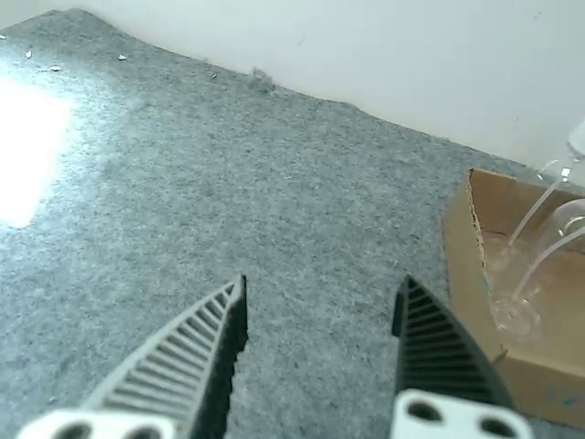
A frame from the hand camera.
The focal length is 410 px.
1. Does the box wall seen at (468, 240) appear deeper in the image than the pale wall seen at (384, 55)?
no
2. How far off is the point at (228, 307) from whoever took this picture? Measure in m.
approx. 0.107 m
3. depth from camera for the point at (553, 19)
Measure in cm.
approx. 34.6 cm
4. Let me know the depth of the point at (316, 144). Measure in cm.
approx. 39.5 cm
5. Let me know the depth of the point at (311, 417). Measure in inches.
approx. 8.6 in
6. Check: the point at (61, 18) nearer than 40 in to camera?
yes
